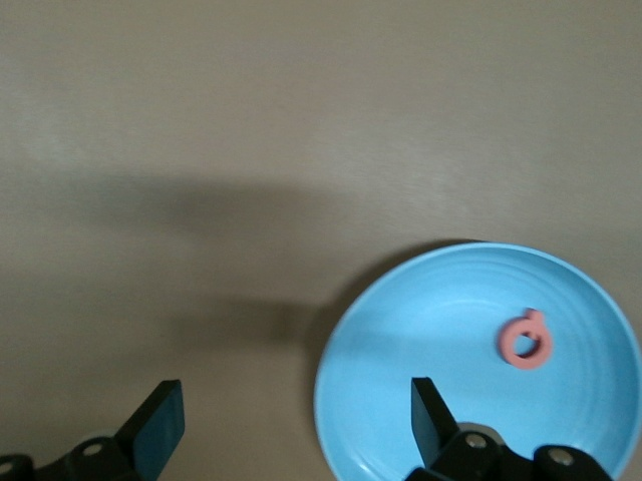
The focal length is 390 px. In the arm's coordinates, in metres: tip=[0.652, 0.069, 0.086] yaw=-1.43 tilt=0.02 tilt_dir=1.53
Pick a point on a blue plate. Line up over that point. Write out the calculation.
Blue plate: at (428, 321)
Going straight down, the gripper lands at: (308, 318)
Offset right in the picture ≈ 0.077 m
Offset up in the picture ≈ -0.001 m
Picture right, in the arm's axes = (cos(yaw), sin(yaw)) = (cos(-1.43), sin(-1.43)) = (0.140, -0.990)
Picture up, in the arm's axes = (-sin(yaw), cos(yaw)) = (0.990, 0.140)
Move = offset right · picture right + offset up · picture up = 0.077 · (0.140, -0.990) + (-0.001) · (0.990, 0.140) = (0.010, -0.076) m
Goal = tip + move = (0.652, 0.069) + (0.010, -0.076) = (0.662, -0.007) m
Distance to move = √(0.010² + (-0.076)²) = 0.077 m
Lined up to begin with (within 0.02 m)? 0.077 ≥ 0.02, so no
